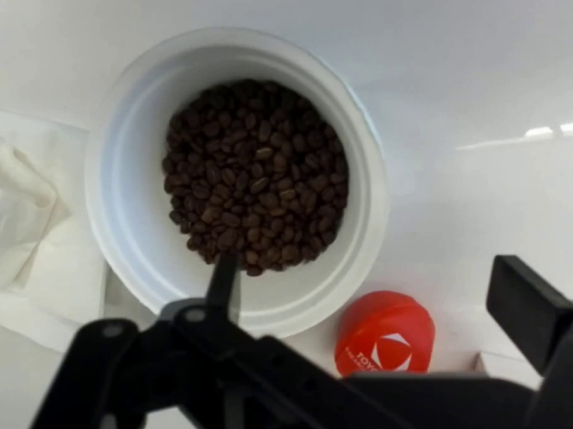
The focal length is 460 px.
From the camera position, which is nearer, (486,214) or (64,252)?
(486,214)

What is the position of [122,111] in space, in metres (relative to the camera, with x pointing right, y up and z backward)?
(-0.089, 0.056, -0.250)

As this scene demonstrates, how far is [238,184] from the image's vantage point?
275mm

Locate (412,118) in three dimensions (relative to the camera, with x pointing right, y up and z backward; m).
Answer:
(0.068, 0.052, -0.253)

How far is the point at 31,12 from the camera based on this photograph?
11.59 inches

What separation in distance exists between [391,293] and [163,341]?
169 mm

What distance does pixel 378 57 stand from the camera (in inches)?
9.87

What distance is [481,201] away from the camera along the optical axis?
254 millimetres

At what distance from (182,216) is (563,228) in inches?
8.53

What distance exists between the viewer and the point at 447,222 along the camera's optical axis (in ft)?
0.855

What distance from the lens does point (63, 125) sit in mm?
304

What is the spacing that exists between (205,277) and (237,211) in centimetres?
5.0

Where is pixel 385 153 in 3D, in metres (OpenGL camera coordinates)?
(0.055, 0.034, -0.261)

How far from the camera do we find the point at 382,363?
23.5 centimetres

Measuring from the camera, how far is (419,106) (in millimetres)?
251

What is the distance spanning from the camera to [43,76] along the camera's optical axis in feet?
0.987

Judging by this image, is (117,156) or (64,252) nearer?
(117,156)

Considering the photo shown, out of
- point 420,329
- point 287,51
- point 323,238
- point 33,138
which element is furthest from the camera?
point 33,138

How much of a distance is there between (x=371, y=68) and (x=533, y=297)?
159mm

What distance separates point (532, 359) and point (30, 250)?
0.317m

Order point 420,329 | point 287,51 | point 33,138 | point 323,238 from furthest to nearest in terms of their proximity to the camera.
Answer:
point 33,138
point 323,238
point 420,329
point 287,51

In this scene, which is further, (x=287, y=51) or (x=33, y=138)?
(x=33, y=138)

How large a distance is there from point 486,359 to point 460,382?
0.189 m
